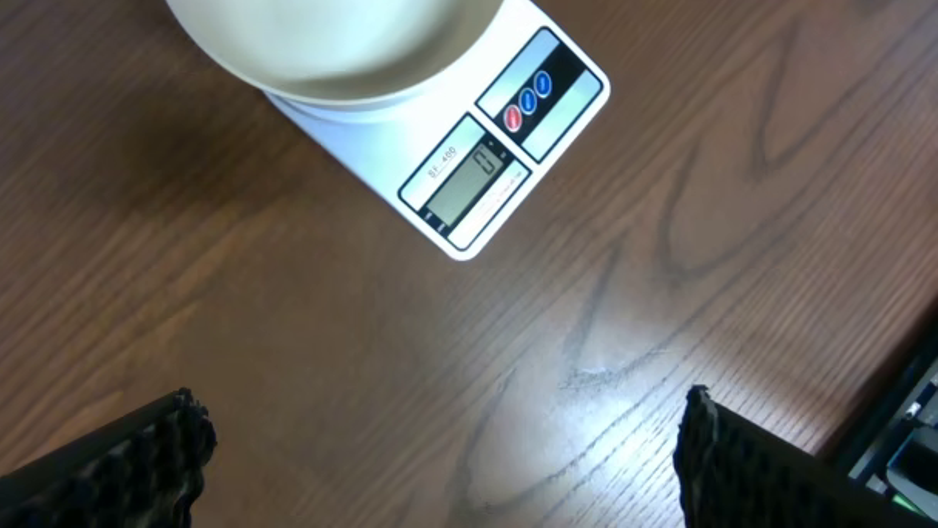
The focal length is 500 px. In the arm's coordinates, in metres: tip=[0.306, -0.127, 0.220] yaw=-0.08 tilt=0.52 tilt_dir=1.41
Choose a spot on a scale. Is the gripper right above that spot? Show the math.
Scale: pixel (452, 152)
Where the gripper would land: (428, 324)
Error right in the picture ≈ 0.013 m
Error up in the picture ≈ 0.105 m
Picture right, in the arm's axes = (cos(yaw), sin(yaw)) = (cos(-0.08), sin(-0.08)) = (0.997, -0.080)
Picture up, in the arm's axes = (-sin(yaw), cos(yaw)) = (0.080, 0.997)
Move = error right × picture right + error up × picture up = 0.013 × (0.997, -0.080) + 0.105 × (0.080, 0.997) = (0.021, 0.104) m
New position = tip + move = (0.306, -0.127) + (0.021, 0.104) = (0.327, -0.023) m
Distance to move = √(0.021² + 0.104²) = 0.106 m
Lined up (within 0.02 m)? 0.106 ≥ 0.02, so no
